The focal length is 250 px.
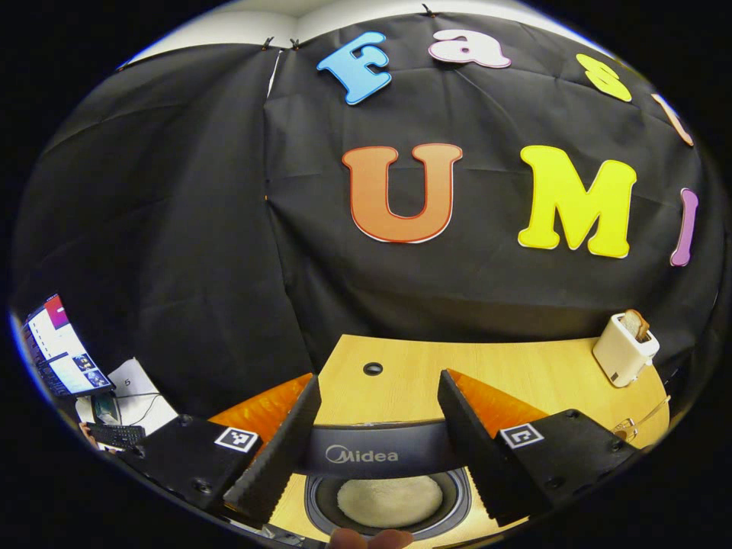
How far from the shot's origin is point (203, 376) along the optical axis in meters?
0.633

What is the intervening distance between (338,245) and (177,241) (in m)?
0.479

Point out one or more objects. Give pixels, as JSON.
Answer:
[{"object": "toaster", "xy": [625, 349]}, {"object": "rice cooker", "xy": [376, 454]}]

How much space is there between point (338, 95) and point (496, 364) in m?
0.987

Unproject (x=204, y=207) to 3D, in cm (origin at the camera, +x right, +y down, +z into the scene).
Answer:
(-46.7, -21.9, 56.1)

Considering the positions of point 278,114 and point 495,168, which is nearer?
point 495,168

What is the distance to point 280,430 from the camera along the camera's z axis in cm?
7.9

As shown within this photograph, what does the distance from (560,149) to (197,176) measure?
0.926 metres

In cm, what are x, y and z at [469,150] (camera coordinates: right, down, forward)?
(24.1, -33.8, 47.1)

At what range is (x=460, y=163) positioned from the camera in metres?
0.497

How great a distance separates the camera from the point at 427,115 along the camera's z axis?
47.6 centimetres

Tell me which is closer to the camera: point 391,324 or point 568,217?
point 568,217

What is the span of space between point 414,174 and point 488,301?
420mm

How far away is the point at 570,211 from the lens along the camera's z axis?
39.1 centimetres

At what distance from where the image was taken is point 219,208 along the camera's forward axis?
0.600 m

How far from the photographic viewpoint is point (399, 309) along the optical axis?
69.5 cm

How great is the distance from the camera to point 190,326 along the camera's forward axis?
590 mm

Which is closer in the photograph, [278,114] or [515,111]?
[515,111]
